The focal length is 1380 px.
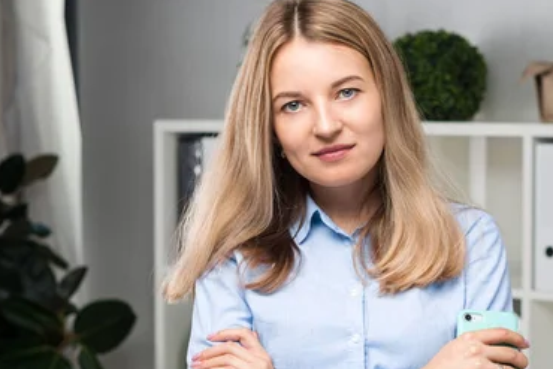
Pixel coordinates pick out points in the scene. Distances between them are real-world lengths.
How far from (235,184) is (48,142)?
2.47 metres

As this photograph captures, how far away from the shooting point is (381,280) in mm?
1720

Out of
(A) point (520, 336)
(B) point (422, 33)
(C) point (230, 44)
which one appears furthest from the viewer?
(C) point (230, 44)

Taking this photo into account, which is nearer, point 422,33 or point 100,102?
point 422,33

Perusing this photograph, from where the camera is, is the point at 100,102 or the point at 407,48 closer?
the point at 407,48

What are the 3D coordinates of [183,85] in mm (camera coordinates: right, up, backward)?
(-289, 305, -4281)

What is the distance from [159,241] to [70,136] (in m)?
0.53

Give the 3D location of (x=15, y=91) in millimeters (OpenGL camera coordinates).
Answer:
(-786, 279, -4192)

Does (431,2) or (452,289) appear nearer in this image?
(452,289)

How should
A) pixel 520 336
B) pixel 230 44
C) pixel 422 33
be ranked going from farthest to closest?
1. pixel 230 44
2. pixel 422 33
3. pixel 520 336

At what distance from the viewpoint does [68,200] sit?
419 centimetres

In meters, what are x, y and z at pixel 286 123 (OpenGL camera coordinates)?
(0.01, 0.08, -1.72)

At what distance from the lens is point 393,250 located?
1.74 m

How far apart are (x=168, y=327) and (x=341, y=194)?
2.17 m

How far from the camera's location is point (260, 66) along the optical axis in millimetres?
1716

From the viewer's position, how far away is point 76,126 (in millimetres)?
4187

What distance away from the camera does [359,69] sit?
171 centimetres

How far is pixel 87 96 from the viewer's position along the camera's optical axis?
14.7 feet

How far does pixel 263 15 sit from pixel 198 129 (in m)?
2.02

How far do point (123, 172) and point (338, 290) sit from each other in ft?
8.97

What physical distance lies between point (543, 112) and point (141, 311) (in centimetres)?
162

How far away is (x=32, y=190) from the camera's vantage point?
4.18 meters

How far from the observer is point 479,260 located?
5.83ft
